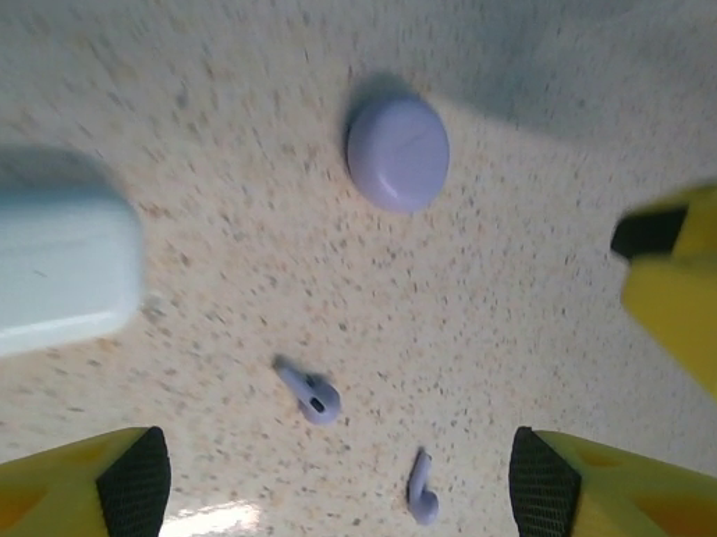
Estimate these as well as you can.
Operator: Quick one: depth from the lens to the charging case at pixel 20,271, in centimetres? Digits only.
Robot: 13.6
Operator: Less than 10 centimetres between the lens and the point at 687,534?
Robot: Yes.
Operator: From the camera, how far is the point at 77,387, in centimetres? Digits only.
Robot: 16.5
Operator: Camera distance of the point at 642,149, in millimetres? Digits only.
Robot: 393
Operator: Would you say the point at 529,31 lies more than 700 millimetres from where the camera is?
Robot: No.
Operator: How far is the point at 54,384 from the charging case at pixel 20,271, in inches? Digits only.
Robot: 1.7
